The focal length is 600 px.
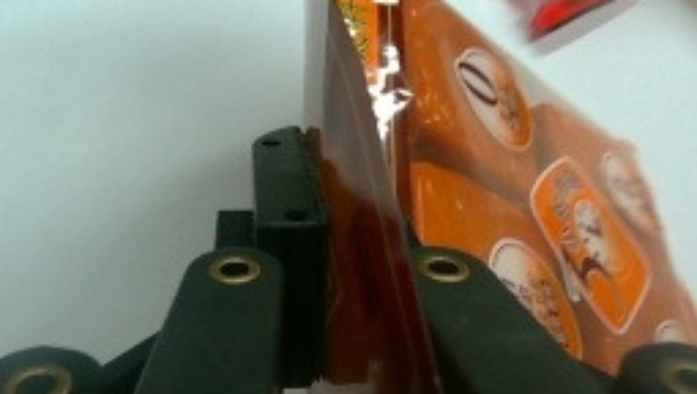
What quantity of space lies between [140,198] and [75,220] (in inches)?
0.91

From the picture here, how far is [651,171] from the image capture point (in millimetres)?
297

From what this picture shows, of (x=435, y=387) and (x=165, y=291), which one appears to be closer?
(x=435, y=387)

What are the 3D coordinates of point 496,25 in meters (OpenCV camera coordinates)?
(0.074, -0.088, 0.320)

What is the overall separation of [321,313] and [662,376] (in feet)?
0.142

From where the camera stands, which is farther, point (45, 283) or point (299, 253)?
point (45, 283)

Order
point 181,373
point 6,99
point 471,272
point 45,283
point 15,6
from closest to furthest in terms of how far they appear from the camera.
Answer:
point 181,373
point 471,272
point 45,283
point 6,99
point 15,6

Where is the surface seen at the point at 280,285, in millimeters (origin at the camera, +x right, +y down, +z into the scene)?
(-9, 11, 74)

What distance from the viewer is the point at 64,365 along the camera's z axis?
5.8 centimetres

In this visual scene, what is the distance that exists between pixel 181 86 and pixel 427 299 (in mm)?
180

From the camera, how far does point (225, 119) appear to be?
8.92 inches

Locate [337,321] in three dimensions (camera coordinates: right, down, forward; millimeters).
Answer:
(-2, 18, 86)

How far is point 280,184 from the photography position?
0.096 meters

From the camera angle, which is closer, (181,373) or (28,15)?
(181,373)

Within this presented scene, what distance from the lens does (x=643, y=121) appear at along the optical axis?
31.7cm

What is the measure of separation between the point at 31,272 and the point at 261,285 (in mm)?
130

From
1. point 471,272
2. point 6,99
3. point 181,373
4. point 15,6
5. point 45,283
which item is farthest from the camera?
point 15,6

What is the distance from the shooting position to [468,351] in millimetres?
65

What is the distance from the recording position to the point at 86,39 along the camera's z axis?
0.224 meters

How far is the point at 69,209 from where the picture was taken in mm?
184

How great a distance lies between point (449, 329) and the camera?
68mm

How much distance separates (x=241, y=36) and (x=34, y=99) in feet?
0.301
